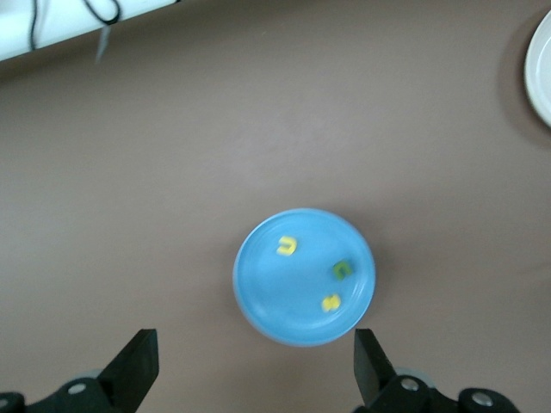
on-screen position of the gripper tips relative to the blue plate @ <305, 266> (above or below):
Below.
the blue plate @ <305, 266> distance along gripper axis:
12.7 in.
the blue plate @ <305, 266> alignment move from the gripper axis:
Right: 1.9 in, down: 1.9 in.
